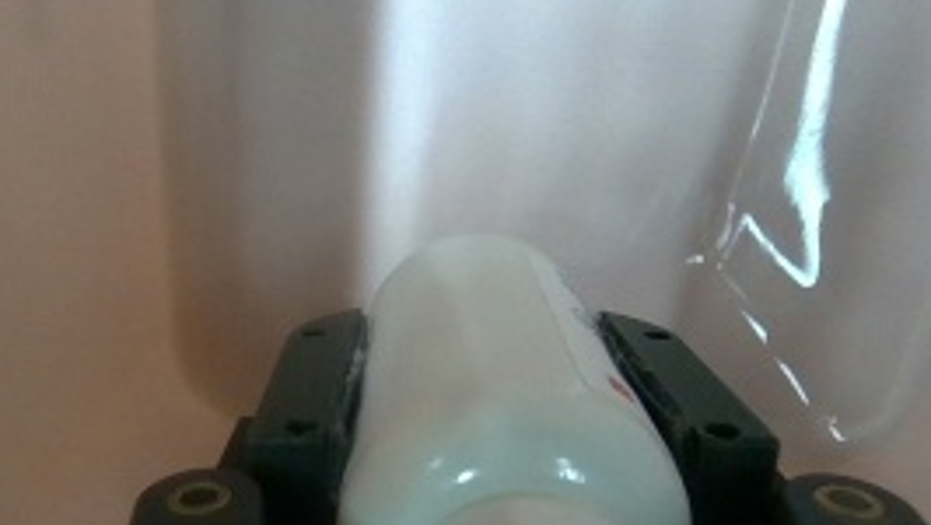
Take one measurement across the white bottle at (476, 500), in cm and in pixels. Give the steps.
True size: about 3.2 cm
Opposite edges: (341, 500), (684, 500)
Size in the image = 684 - 341 = 343 px
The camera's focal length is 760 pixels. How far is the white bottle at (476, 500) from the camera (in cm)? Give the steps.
Distance from the camera = focal length * true size / size in the image = 760 * 3.2 / 343 = 7.1 cm
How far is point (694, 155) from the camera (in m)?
0.126
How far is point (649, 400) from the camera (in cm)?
8.5
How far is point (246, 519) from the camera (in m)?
0.069
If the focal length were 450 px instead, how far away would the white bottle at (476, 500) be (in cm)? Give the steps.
Distance from the camera = focal length * true size / size in the image = 450 * 3.2 / 343 = 4.2 cm
